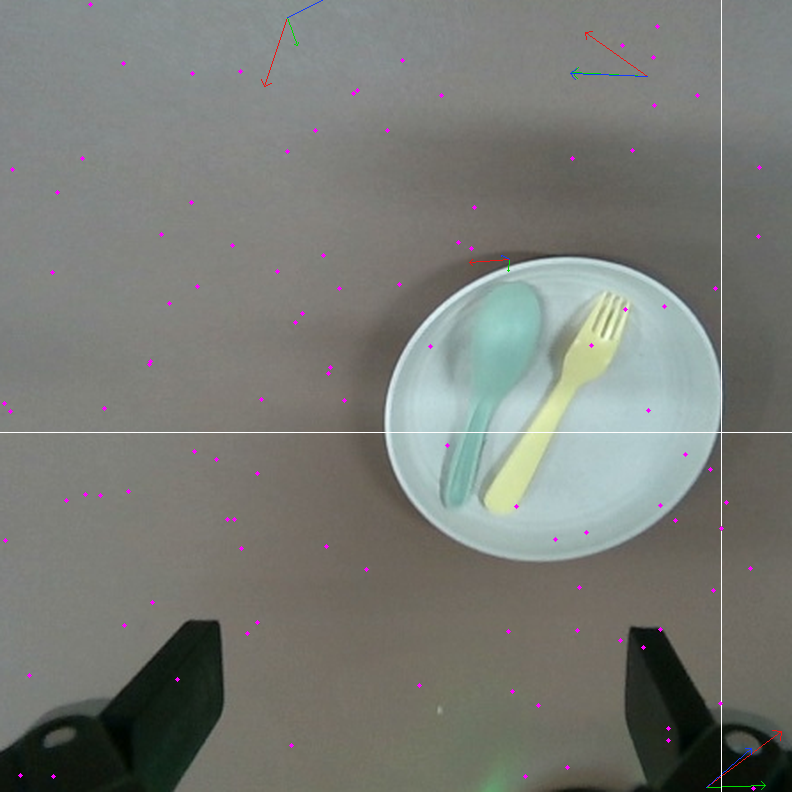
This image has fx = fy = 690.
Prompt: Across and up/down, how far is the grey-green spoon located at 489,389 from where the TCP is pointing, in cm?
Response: 2.2 centimetres to the right, then 5.1 centimetres up

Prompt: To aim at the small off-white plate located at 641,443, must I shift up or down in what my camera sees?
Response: up

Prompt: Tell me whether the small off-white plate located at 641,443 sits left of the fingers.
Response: no

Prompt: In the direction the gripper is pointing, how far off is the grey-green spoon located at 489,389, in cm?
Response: about 24.6 centimetres

